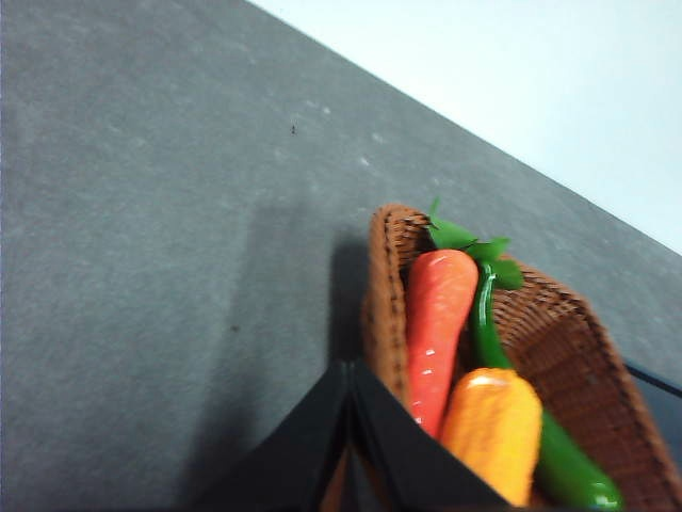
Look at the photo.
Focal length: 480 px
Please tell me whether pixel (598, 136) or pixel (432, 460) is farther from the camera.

pixel (598, 136)

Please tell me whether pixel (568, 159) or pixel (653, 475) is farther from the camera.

pixel (568, 159)

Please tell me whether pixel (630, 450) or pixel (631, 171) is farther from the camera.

pixel (631, 171)

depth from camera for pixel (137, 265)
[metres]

about 0.263 m

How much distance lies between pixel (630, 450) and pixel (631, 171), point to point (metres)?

about 0.646 m

